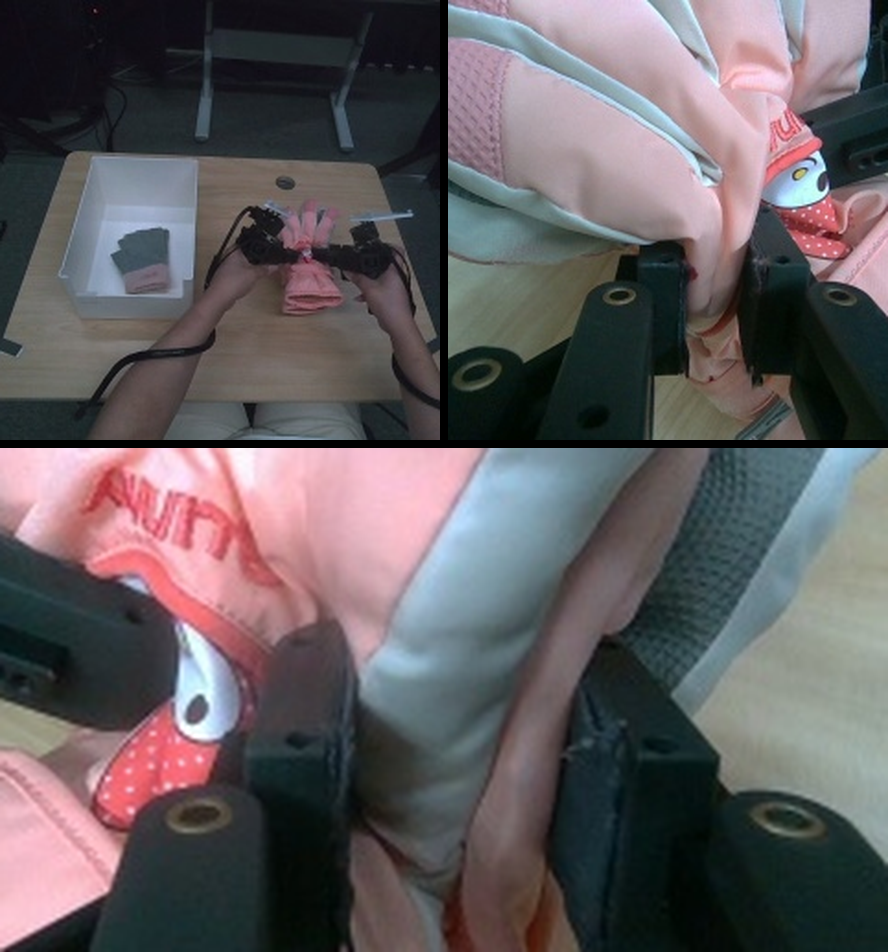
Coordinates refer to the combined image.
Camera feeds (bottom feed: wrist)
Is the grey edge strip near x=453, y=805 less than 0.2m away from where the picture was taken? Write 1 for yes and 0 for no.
1
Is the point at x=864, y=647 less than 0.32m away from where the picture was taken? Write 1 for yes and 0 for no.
1
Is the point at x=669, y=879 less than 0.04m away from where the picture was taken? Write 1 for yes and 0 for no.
0
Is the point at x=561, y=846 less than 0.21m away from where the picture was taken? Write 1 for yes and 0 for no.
1
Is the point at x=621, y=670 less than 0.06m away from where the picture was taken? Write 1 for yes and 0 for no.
0
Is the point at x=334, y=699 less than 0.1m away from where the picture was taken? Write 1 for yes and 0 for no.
1
